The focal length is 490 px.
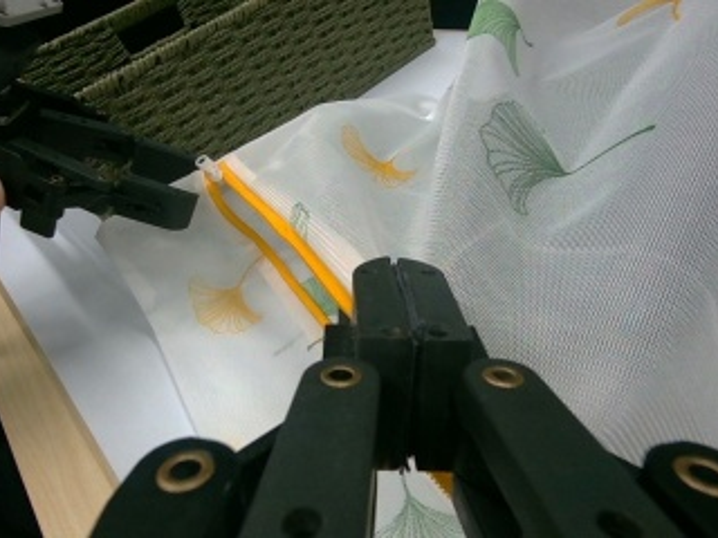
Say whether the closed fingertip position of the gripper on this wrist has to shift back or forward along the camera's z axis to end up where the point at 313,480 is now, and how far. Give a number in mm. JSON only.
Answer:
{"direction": "back", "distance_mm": 60}

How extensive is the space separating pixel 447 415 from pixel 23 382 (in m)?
0.340

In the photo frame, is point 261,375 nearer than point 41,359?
Yes

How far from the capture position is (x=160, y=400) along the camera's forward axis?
0.262 metres

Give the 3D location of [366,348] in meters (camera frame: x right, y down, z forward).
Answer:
(0.001, 0.013, 0.080)

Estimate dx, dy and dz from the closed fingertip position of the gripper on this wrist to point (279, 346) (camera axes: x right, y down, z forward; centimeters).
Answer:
(-5.0, 3.6, 15.2)

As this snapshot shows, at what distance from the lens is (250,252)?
0.299m

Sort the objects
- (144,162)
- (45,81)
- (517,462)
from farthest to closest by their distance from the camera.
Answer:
(45,81), (144,162), (517,462)

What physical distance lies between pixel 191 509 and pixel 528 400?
0.145ft

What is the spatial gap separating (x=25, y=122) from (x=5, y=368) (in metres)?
0.186

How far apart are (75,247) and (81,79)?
229mm

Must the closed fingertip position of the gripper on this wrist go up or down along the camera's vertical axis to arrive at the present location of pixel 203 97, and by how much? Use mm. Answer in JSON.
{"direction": "up", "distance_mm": 138}

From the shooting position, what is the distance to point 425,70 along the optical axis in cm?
48.9

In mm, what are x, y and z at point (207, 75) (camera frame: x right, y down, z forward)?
(-115, -148, 368)

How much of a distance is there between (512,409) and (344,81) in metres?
0.442

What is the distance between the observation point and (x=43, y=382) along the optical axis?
31.1 cm

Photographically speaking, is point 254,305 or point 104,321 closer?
point 254,305

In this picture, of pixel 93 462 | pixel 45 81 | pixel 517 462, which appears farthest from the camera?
pixel 45 81

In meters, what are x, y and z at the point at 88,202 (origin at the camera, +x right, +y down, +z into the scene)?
(-0.145, -0.035, 0.257)

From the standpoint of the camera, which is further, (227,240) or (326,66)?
(326,66)

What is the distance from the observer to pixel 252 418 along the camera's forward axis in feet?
0.774

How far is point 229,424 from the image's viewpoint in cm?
23.6

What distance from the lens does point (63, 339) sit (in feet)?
1.073

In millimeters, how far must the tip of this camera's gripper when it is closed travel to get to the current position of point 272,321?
175

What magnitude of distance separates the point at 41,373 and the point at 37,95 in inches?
6.95

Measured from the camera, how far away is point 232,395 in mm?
249

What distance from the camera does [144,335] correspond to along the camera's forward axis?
30.4cm
